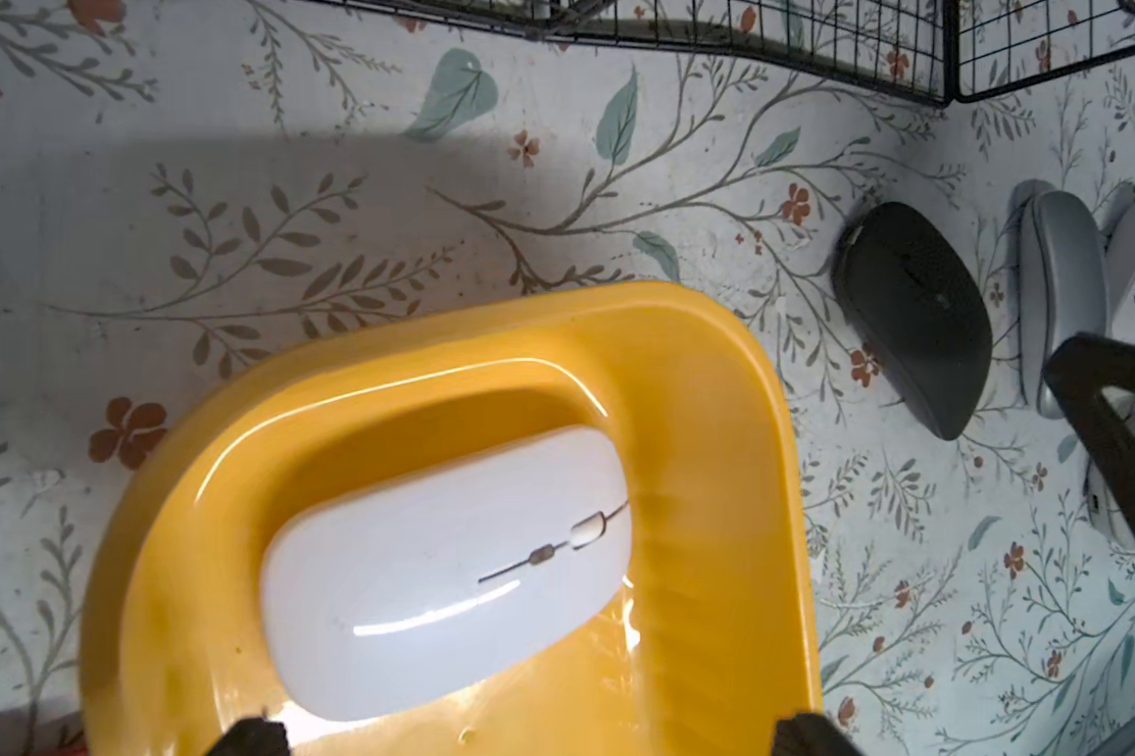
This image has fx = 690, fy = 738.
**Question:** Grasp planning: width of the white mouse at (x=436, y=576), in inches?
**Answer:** 2.2 inches

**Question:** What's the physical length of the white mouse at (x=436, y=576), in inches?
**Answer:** 4.1 inches

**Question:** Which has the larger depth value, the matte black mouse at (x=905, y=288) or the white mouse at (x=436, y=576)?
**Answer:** the matte black mouse

